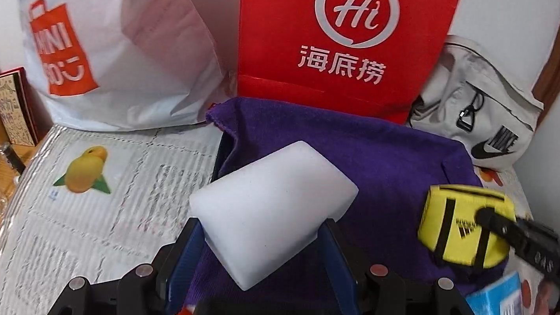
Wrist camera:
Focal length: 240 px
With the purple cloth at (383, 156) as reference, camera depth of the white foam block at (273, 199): closer.
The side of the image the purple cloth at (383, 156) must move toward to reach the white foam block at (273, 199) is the left.
